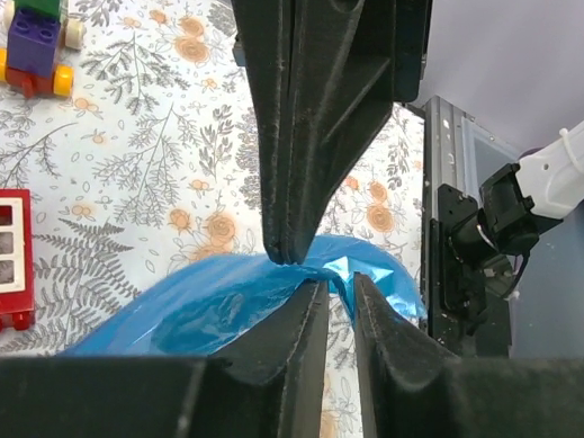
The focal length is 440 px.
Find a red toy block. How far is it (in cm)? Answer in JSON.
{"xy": [14, 303], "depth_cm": 29.1}
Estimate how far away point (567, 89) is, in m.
0.724
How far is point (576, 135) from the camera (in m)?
0.422
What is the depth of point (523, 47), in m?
0.672
